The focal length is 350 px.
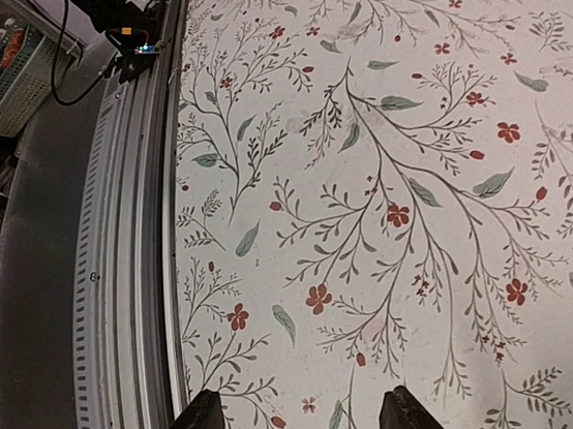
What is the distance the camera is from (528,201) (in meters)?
0.18

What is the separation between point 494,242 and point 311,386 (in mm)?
141

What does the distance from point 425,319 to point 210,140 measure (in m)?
0.24

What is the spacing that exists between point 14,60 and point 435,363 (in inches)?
37.58

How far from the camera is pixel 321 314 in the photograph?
0.709ft

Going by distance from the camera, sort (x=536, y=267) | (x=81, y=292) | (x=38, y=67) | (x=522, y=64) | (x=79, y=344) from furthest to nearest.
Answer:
(x=38, y=67) > (x=81, y=292) > (x=79, y=344) > (x=522, y=64) > (x=536, y=267)

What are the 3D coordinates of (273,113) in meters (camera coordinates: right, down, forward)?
(-0.011, -0.088, 0.298)

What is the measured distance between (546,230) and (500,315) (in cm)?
5.8

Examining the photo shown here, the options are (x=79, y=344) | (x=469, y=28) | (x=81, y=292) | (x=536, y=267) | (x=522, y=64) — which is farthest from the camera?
(x=81, y=292)

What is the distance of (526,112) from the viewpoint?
7.64 inches

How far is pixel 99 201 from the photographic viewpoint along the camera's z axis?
38.4 centimetres

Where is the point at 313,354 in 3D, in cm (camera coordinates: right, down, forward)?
(1.7, 8.7, 20.9)

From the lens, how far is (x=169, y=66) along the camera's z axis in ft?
1.40

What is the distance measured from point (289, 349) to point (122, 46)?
0.51m

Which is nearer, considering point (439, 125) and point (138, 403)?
point (439, 125)

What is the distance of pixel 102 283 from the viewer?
1.076ft

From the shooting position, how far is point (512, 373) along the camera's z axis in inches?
5.92

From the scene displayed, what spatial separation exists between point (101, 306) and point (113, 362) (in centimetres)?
5.9

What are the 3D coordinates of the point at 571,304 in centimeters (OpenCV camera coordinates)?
(15.8, 4.9, 14.6)

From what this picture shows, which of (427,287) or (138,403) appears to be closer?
(427,287)

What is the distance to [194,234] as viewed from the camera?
292 millimetres

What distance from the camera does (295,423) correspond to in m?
0.20

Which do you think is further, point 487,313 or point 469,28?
point 469,28
